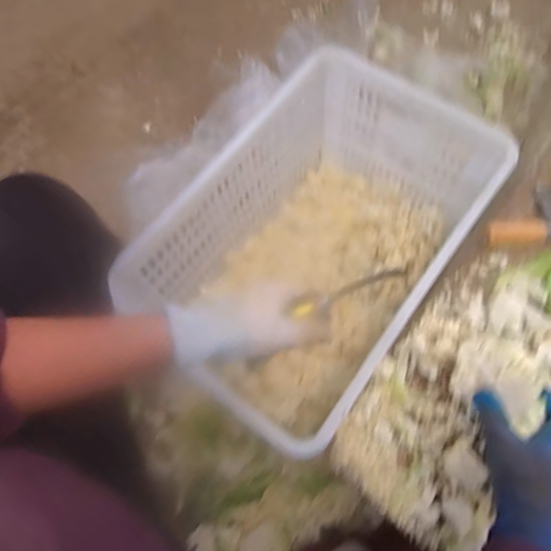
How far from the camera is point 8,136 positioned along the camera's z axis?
103.6 centimetres

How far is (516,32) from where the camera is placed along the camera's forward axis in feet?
3.693

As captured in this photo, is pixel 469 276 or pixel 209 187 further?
pixel 209 187

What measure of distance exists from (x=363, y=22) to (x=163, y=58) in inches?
20.12

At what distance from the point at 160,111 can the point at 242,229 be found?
0.440 metres

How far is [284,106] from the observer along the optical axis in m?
0.692

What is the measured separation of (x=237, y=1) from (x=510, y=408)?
3.974 ft

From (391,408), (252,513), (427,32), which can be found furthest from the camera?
(427,32)

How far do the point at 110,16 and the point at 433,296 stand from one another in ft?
3.669

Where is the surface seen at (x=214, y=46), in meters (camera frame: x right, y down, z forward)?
(-0.150, -0.572, 1.124)

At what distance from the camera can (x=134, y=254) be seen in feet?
2.013

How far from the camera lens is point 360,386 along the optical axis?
51.4 centimetres

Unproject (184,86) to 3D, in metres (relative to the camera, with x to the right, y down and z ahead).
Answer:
(-0.218, -0.457, 1.093)

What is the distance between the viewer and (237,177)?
72.0 cm

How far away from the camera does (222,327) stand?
0.374m

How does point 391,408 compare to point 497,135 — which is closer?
point 391,408

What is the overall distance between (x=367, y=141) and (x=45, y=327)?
0.658 metres

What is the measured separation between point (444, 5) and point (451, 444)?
1.154 metres

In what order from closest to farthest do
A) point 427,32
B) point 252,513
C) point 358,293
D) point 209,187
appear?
point 209,187
point 252,513
point 358,293
point 427,32

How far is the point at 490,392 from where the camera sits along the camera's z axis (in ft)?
1.440

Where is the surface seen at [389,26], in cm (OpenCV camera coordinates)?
(29.2, -63.1, 111.6)

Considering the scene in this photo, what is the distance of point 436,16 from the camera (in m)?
1.152

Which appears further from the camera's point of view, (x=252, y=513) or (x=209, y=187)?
(x=252, y=513)
